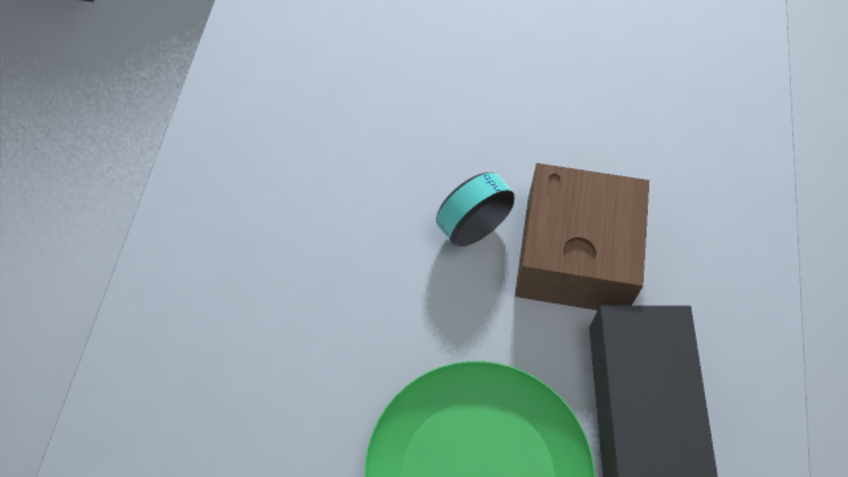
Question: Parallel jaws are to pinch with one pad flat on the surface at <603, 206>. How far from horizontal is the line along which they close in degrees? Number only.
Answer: 90

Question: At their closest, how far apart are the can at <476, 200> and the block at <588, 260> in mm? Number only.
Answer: 16

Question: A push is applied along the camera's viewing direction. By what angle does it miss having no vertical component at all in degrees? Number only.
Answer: 62

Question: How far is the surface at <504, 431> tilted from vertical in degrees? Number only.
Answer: 90

